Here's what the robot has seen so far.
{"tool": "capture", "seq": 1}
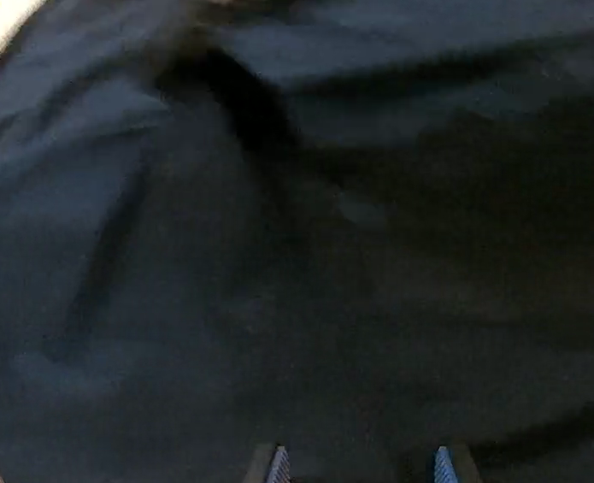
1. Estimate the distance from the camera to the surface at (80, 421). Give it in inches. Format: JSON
{"estimate_in": 6.1}
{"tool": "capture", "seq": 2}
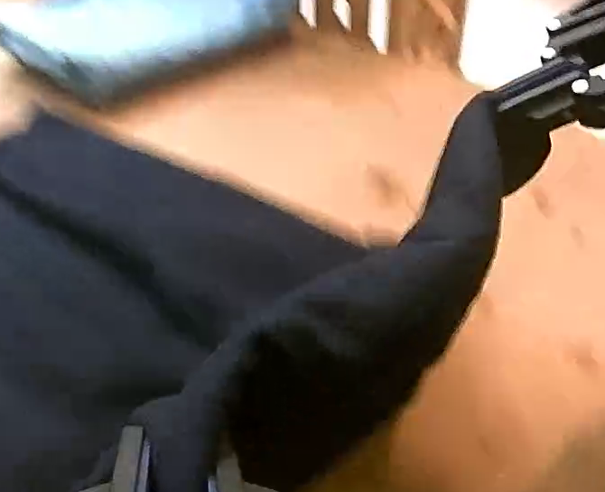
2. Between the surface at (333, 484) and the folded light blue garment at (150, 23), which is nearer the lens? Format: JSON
{"estimate": "surface at (333, 484)"}
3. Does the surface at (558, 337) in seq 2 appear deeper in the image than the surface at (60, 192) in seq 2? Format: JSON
{"estimate": false}
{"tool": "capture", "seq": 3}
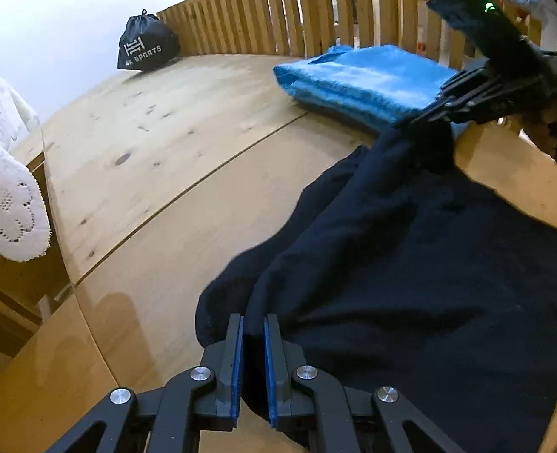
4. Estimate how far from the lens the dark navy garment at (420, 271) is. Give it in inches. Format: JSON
{"estimate_in": 6.3}
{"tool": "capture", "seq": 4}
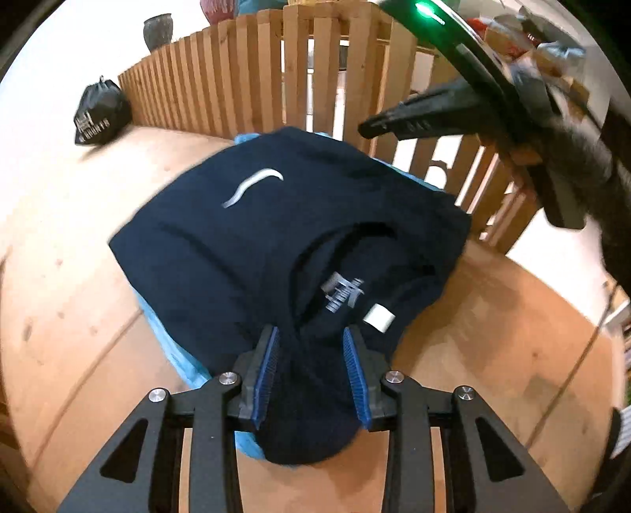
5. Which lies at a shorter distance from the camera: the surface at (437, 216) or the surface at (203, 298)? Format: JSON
{"estimate": "surface at (203, 298)"}
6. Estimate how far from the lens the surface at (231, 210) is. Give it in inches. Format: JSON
{"estimate_in": 8.0}
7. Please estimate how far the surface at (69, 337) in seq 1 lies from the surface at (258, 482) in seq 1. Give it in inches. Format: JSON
{"estimate_in": 4.2}
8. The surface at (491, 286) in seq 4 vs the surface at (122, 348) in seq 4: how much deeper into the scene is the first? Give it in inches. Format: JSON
{"estimate_in": 2.4}
